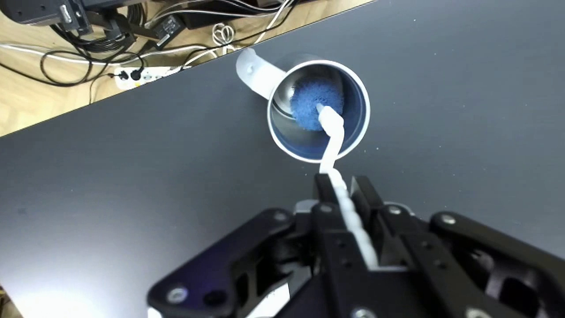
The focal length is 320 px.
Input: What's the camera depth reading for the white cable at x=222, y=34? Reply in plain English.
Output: The white cable at x=222, y=34 sits about 45.6 inches away.
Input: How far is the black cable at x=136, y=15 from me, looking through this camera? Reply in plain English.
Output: 45.1 inches, roughly.
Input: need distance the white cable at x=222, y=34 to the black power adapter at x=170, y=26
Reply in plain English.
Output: My estimate is 7.1 inches.
